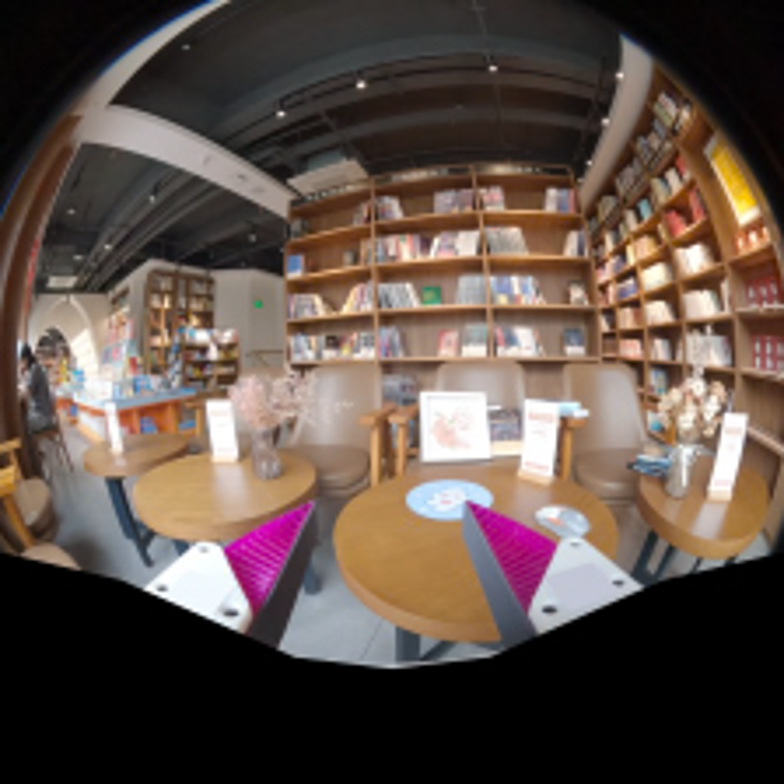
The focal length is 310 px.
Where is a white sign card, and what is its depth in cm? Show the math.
Location: (456, 425)
Edge pixels: (421, 427), (488, 427)
Apparent size = 488 - 421 = 67 px
True size ≈ 28.5 cm
Distance = focal length × true size / apparent size = 310 × 28.5 / 67 = 131.9 cm
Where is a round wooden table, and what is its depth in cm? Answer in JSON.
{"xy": [379, 568], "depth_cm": 43.6}
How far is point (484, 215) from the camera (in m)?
1.941
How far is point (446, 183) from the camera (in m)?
2.041
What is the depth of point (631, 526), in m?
1.118
